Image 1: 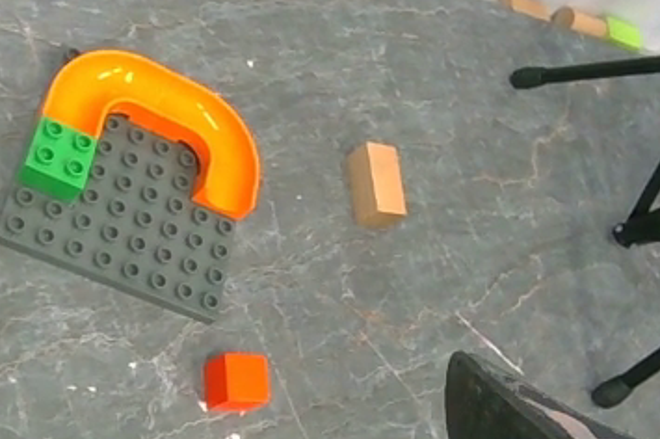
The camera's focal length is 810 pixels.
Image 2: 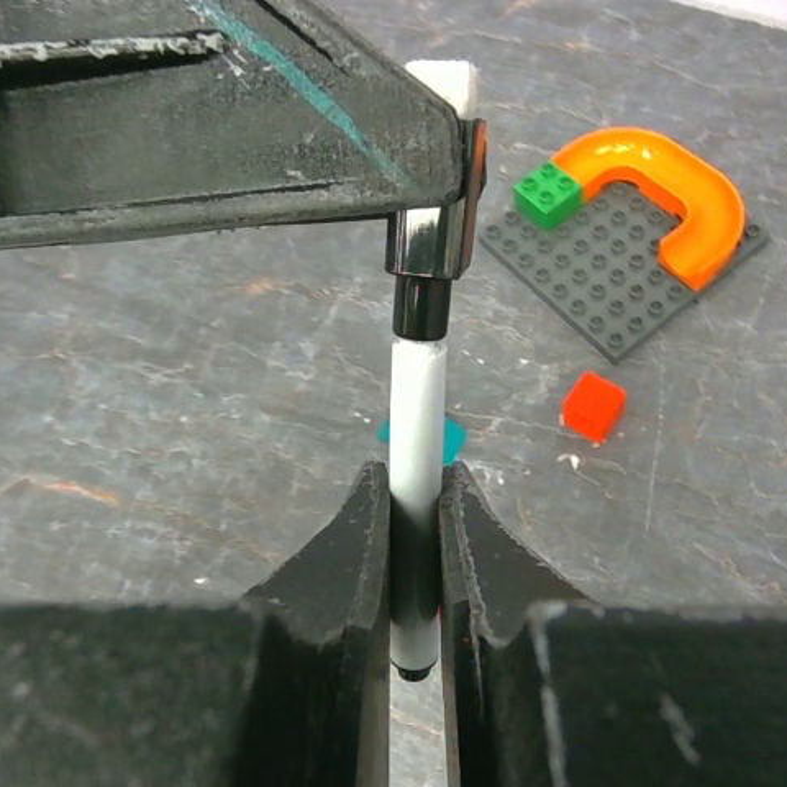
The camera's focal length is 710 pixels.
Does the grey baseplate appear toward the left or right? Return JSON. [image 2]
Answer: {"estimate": "right"}
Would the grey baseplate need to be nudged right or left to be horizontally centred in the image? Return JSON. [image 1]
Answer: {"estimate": "right"}
